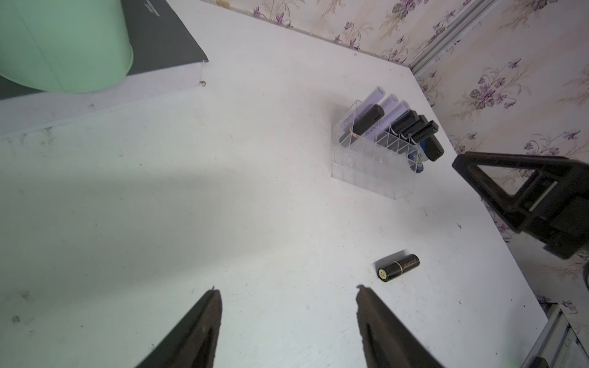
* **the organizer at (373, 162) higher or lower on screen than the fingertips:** higher
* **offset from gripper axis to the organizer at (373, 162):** 0.157 meters to the right / 0.061 meters down
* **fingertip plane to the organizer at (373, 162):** 0.304 meters
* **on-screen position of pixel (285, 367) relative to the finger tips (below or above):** below
